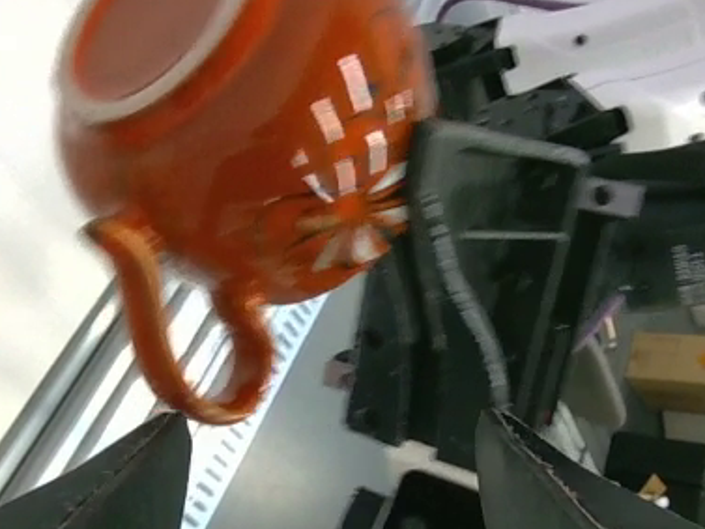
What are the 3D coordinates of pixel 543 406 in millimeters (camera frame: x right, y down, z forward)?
(59, 44, 226)

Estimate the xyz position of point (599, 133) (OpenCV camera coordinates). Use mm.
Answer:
(111, -58, 340)

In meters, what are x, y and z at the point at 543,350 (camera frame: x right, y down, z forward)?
(0.058, 0.026, 0.223)

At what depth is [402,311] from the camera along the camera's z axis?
7.79 inches

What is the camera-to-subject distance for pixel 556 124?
34.8 centimetres

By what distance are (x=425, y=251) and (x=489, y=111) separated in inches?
8.81

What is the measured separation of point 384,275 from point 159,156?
0.08 m

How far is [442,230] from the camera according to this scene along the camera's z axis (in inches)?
6.50

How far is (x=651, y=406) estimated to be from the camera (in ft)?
12.39

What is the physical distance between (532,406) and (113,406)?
0.28m

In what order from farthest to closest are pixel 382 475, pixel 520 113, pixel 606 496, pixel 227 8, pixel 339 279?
1. pixel 382 475
2. pixel 520 113
3. pixel 339 279
4. pixel 227 8
5. pixel 606 496

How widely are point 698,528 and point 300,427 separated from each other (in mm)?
479

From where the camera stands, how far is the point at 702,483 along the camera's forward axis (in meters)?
2.95

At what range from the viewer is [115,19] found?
0.15 meters

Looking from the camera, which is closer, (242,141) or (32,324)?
(242,141)

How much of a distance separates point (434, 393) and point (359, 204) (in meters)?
0.09

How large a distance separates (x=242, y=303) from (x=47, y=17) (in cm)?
29.8

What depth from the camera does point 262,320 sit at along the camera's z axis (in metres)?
0.16

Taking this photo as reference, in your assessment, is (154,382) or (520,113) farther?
(520,113)

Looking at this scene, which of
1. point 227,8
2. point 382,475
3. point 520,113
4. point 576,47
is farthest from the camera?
point 382,475

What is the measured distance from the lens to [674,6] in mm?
423

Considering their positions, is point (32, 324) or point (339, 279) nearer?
point (339, 279)

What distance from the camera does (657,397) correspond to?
3686mm
